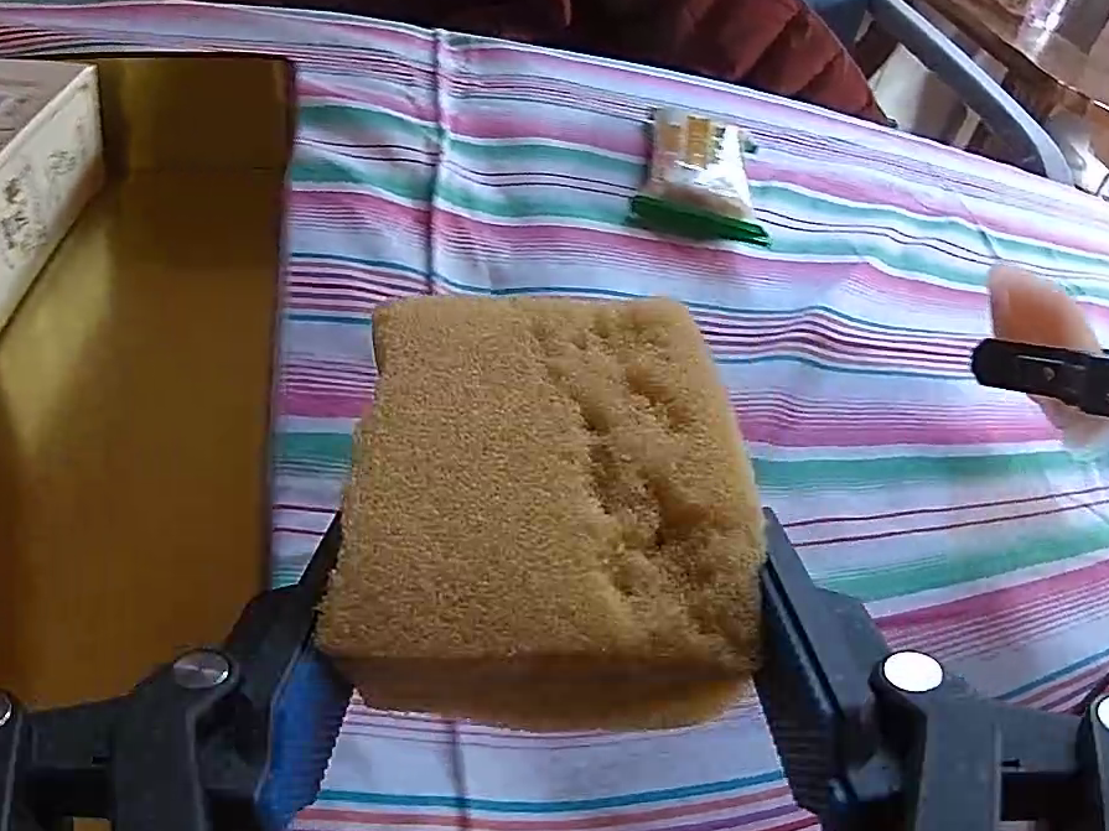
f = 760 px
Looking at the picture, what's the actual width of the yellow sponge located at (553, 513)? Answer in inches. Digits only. 2.2
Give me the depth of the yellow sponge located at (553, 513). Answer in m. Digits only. 0.098
